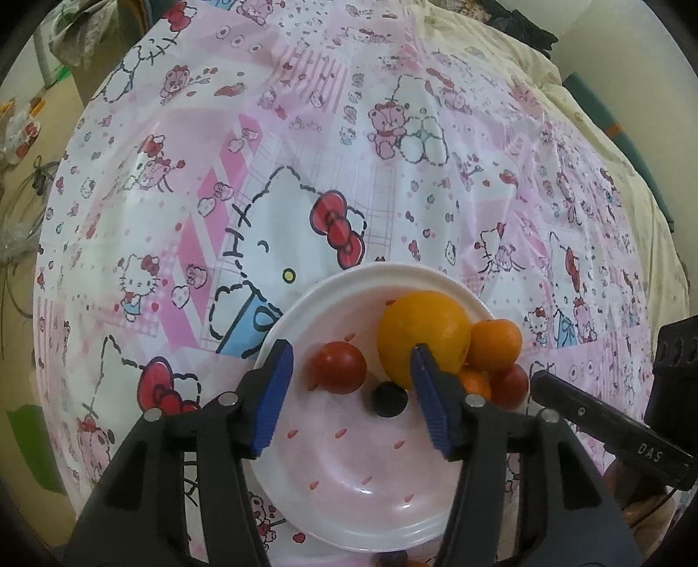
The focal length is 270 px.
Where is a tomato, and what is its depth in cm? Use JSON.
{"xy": [338, 366], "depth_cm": 14.4}
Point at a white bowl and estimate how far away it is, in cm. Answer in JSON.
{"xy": [375, 510], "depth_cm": 12.9}
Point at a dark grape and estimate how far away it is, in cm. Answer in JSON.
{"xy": [389, 398], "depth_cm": 15.2}
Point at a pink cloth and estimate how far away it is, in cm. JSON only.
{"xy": [305, 175], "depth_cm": 18.7}
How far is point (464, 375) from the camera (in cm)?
15.7
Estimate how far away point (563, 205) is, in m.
0.287
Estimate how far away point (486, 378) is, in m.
0.160
